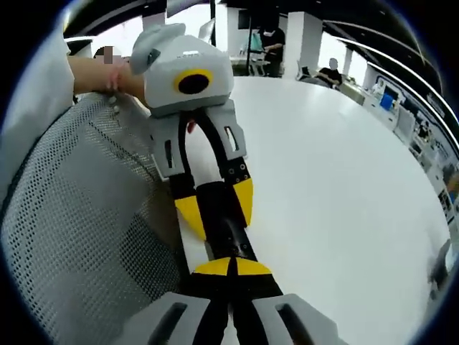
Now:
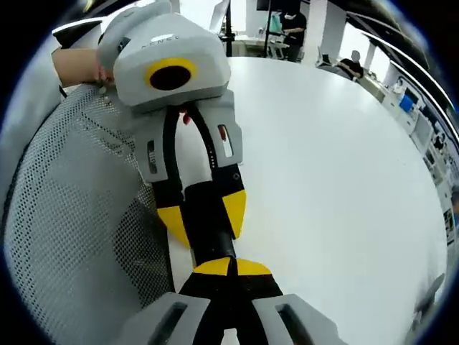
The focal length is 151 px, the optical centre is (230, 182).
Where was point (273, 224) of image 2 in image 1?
[277, 214]
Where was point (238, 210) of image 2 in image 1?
[247, 197]
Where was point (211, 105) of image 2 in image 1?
[217, 111]
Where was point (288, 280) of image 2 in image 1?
[300, 263]
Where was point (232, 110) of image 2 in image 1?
[233, 114]
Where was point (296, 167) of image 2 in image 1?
[289, 166]
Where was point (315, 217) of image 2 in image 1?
[313, 205]
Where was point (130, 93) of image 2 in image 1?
[159, 94]
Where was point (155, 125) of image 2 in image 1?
[172, 127]
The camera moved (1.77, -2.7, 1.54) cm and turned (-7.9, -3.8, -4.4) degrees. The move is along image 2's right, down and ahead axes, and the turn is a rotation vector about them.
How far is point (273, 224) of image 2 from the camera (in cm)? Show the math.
Same point in image 1: (277, 214)
Lens distortion: small
With the camera's turn undone = (277, 214) rotated by (7.9, 3.8, 4.4) degrees = (285, 197)
Parallax in y = 197 − 224 = -27 px
Pixels from centre = 197 − 182 = 15 px
Depth = (focal length × move down − pixels from centre × move ahead) ÷ parallax = (151 × (-2.7) − 15 × 1.54) ÷ (-27) = (-407.7 − 23.1) ÷ (-27) = -430.8 ÷ (-27) = 16.0 cm
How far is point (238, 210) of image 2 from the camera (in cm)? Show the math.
Same point in image 1: (247, 197)
Lens distortion: small
With the camera's turn undone = (247, 197) rotated by (7.9, 3.8, 4.4) degrees = (257, 178)
Parallax in y = 178 − 210 = -32 px
Pixels from centre = 178 − 182 = -4 px
Depth = (focal length × move down − pixels from centre × move ahead) ÷ parallax = (151 × (-2.7) − (-4) × 1.54) ÷ (-32) = (-407.7 − (-6.16)) ÷ (-32) = -401.54 ÷ (-32) = 12.5 cm
